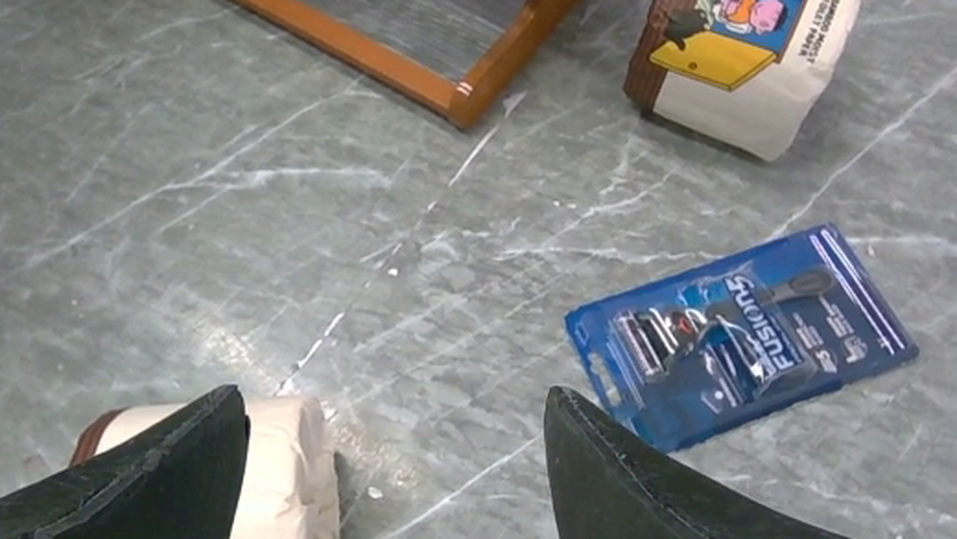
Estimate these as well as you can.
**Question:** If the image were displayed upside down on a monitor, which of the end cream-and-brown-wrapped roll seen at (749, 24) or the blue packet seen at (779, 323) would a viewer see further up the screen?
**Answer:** the blue packet

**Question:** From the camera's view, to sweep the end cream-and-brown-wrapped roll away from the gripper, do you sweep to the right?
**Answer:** yes

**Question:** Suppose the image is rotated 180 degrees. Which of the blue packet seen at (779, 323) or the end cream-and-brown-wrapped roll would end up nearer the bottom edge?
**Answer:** the end cream-and-brown-wrapped roll

